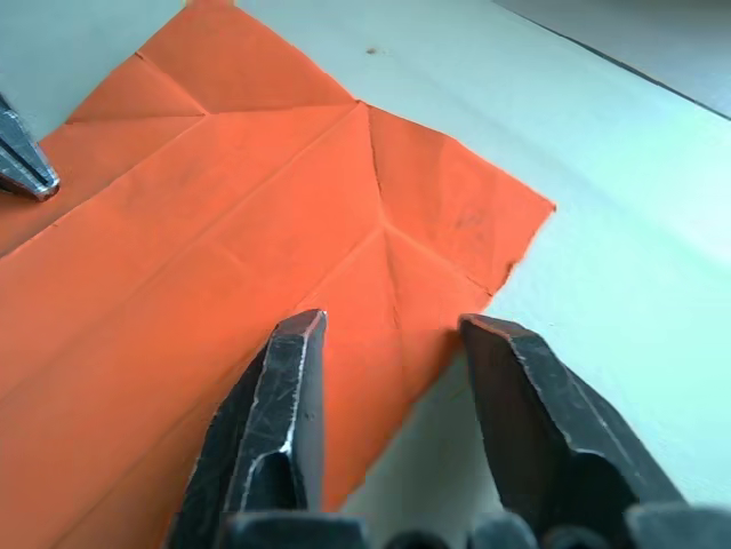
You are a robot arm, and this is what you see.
the surface at (270, 177) distance from lens (inches) = 5.2
the paper at pixel (227, 219) distance from viewpoint (inches) = 4.9
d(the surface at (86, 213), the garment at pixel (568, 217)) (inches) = not in frame
